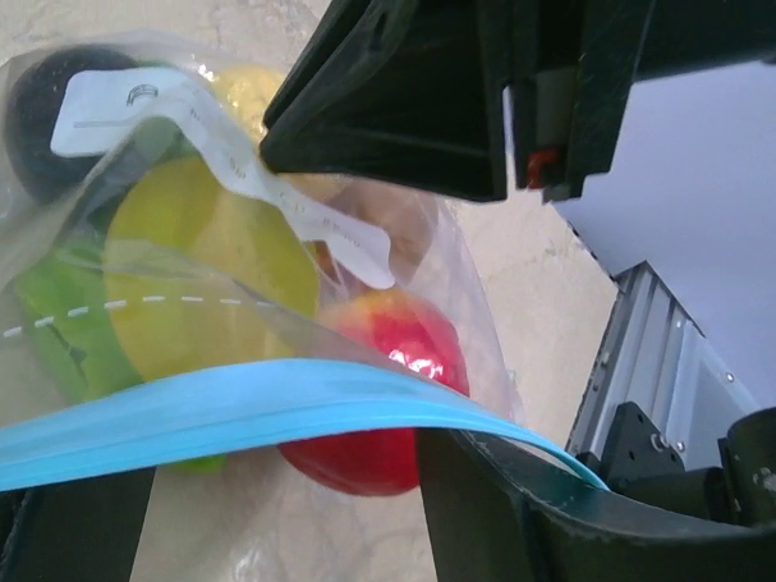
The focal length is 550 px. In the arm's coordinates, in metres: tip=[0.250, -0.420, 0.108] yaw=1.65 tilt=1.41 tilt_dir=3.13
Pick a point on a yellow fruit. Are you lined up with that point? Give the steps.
Yellow fruit: pixel (206, 211)
Where the gripper would land if lowered straight down: (172, 479)
Offset right in the picture ~ -0.030 m (measured in the arm's xy plane; from this camera angle, the point appears right of the landing spot)
Offset up in the picture ~ 0.051 m
Picture right, in the arm's axes = (cos(yaw), sin(yaw)) = (cos(1.65), sin(1.65)) = (-0.079, 0.997)
Picture up, in the arm's axes = (-sin(yaw), cos(yaw)) = (-0.997, -0.079)
Move = offset right * picture right + offset up * picture up = -0.030 * (-0.079, 0.997) + 0.051 * (-0.997, -0.079) = (-0.048, -0.034) m
New position = tip + move = (0.250, -0.420) + (-0.048, -0.034) = (0.202, -0.454) m
Distance to move = sqrt((-0.048)**2 + (-0.034)**2) = 0.059 m
Lined up (within 0.02 m)? 0.059 >= 0.02, so no
